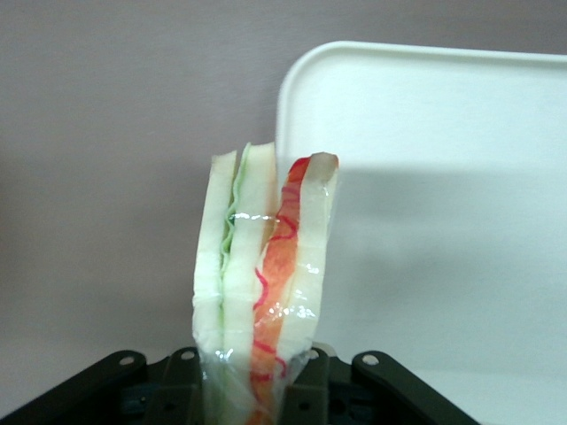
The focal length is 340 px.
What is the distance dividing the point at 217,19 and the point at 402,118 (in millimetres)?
123

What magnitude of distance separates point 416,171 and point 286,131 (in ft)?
0.272

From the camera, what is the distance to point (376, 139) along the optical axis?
0.679 ft

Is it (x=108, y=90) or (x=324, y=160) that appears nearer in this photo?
(x=324, y=160)

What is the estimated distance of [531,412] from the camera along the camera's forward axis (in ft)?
0.810

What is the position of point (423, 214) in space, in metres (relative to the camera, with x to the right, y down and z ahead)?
(0.087, -0.002, 0.215)

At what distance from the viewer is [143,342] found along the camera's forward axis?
0.262 meters

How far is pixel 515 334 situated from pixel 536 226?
77 millimetres

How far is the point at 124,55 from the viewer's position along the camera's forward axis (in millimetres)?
209

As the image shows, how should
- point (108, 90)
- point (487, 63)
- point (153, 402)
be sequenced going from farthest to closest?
point (108, 90) → point (487, 63) → point (153, 402)

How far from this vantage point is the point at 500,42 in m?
0.191

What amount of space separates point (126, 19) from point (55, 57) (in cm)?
5.2

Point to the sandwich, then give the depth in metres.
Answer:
(260, 302), 0.111 metres

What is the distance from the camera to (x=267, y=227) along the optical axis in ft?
0.399

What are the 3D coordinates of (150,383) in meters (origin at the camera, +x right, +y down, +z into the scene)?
(-0.040, 0.049, 0.101)

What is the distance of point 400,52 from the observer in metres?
0.191

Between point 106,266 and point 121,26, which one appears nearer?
point 121,26

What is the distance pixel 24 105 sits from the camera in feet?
0.727
